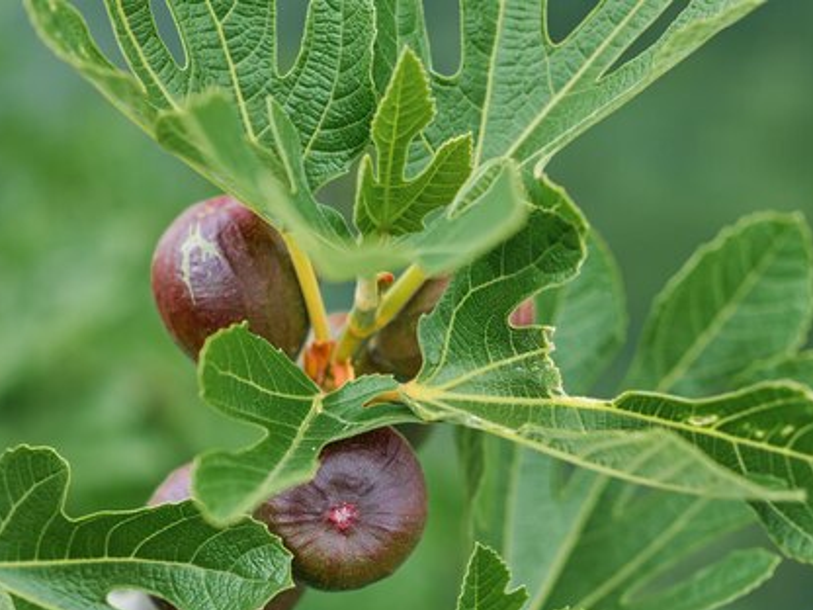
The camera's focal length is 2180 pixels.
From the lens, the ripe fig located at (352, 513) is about 56.8 centimeters away.
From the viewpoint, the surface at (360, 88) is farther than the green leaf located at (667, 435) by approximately 7.4 centimeters.
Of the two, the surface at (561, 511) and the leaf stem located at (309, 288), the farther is the surface at (561, 511).
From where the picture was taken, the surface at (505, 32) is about 59.7 centimeters away.
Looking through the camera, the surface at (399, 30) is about 59.1 centimeters away.
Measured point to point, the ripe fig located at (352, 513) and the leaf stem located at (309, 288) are 6.6 centimeters apart.
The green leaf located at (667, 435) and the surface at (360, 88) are 13.7 centimeters apart.
